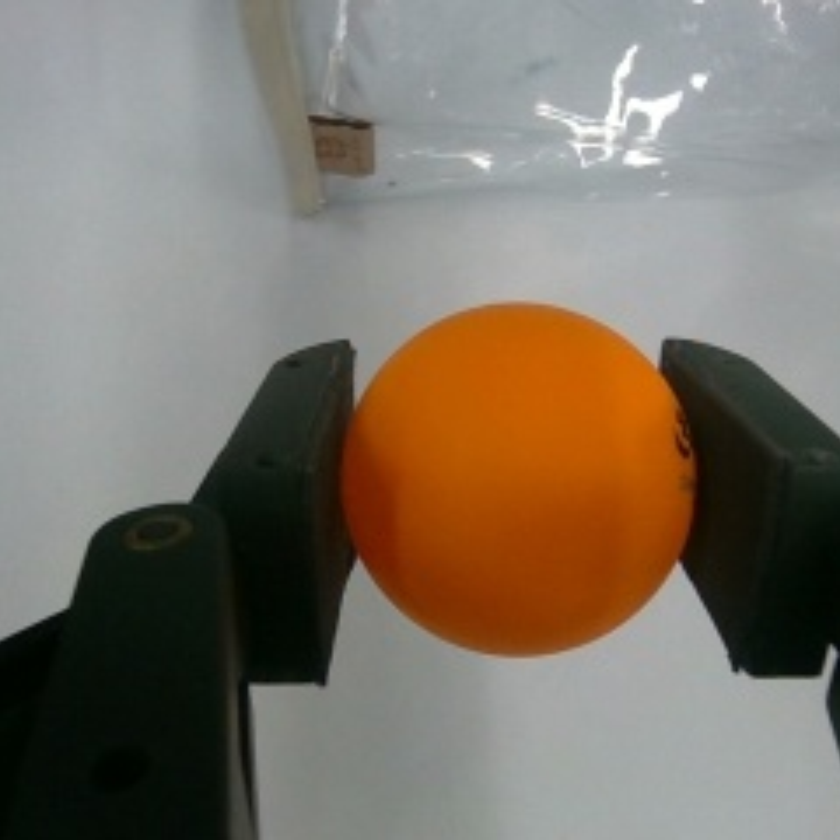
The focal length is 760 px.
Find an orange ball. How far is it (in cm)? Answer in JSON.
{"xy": [519, 474], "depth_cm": 8.5}
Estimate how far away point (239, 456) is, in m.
0.078
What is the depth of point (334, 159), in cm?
22.6
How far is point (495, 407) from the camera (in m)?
0.088
